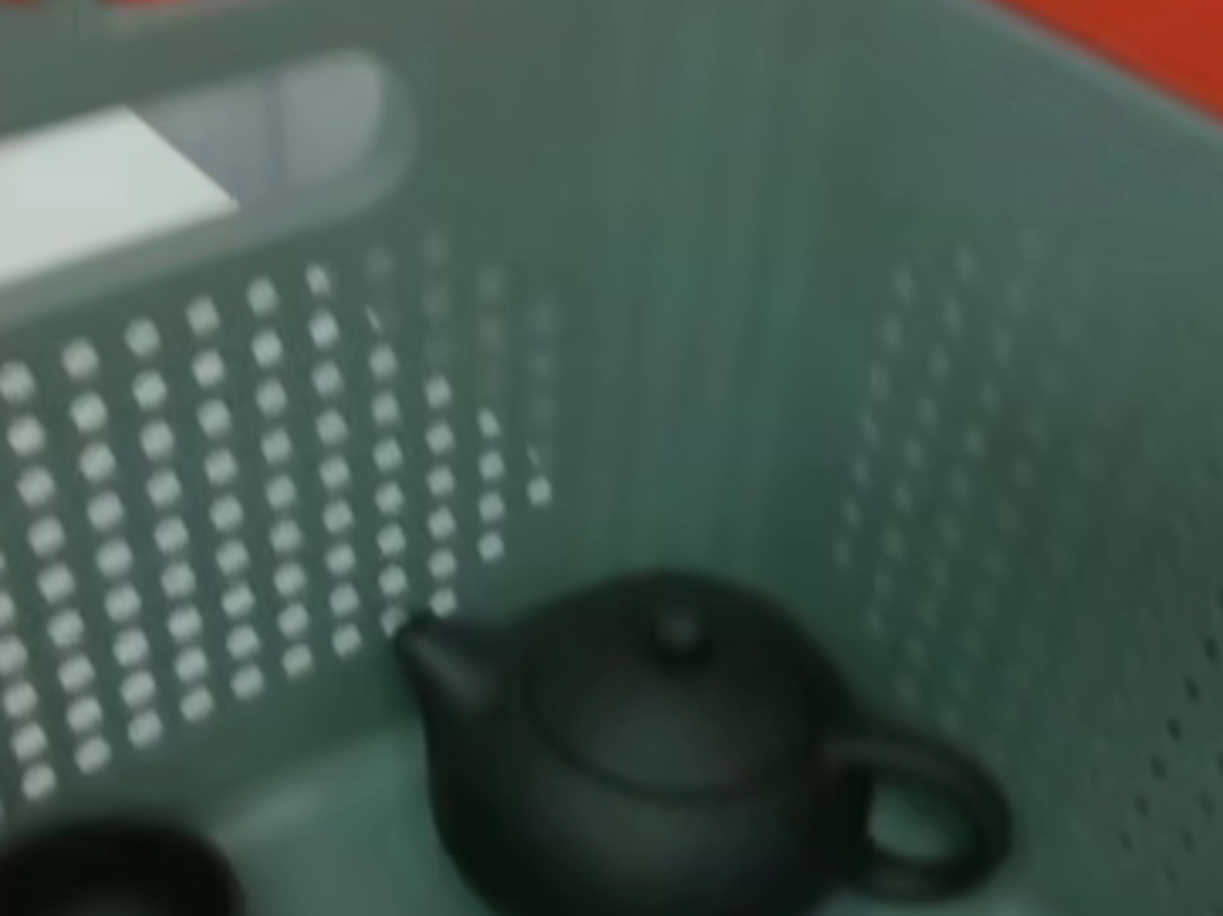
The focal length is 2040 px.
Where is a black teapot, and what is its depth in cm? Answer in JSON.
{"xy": [660, 768], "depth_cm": 35.2}
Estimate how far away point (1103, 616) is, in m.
0.343
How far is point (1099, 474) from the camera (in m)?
0.329
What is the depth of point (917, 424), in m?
0.354
